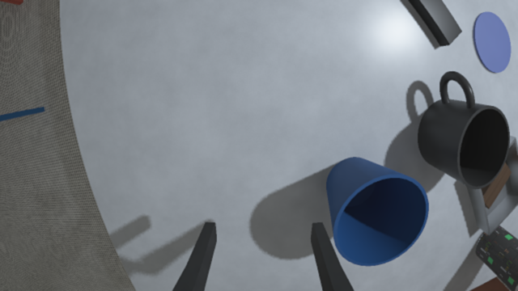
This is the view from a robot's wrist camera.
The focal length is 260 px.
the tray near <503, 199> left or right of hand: Right
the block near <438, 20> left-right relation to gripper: Right
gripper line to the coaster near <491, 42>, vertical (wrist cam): Up by 6.8 in
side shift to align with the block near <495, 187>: Right by 13.1 in
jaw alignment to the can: Right by 14.0 in / down by 4.8 in
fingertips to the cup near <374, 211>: 6.1 in
